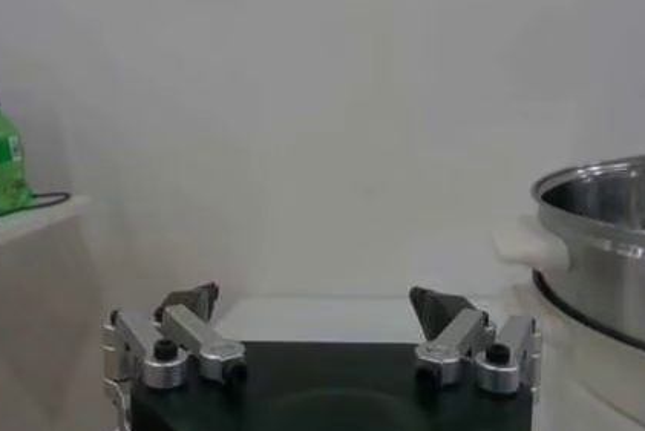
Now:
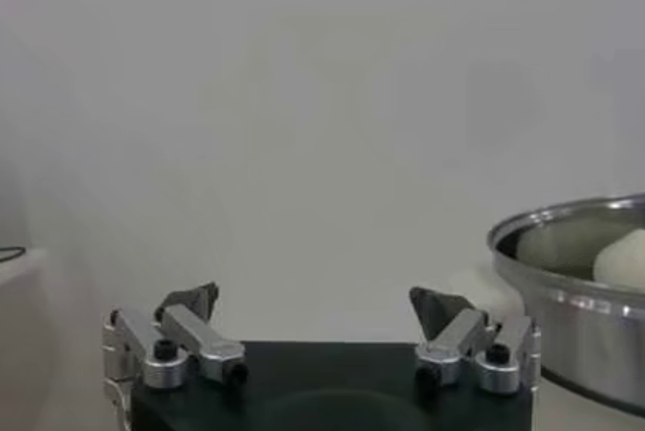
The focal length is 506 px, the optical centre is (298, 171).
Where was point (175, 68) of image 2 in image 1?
[214, 18]
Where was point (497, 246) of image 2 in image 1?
[542, 196]
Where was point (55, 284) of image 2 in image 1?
[97, 230]
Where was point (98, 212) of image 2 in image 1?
[138, 162]
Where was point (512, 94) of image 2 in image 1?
[560, 49]
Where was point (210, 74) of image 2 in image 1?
[249, 25]
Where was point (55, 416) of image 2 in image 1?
[97, 354]
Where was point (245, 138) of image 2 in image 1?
[283, 91]
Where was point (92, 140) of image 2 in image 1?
[132, 90]
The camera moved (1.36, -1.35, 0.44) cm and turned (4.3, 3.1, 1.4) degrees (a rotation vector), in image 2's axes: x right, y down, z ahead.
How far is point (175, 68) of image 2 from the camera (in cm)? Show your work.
Same point in image 1: (214, 18)
Lens distortion: small
Corrected for the turn = (214, 18) rotated by (-4.3, -3.1, -1.4) degrees = (184, 60)
Shift in x = 184 - 175 = 9 px, too small to triangulate
Depth ≈ 76.9 cm
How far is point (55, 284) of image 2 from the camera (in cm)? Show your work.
Same point in image 1: (97, 230)
Lens distortion: small
Corrected for the turn = (97, 230) rotated by (-4.3, -3.1, -1.4) degrees = (64, 276)
Shift in x = 64 - 55 = 9 px, too small to triangulate
Depth ≈ 88.2 cm
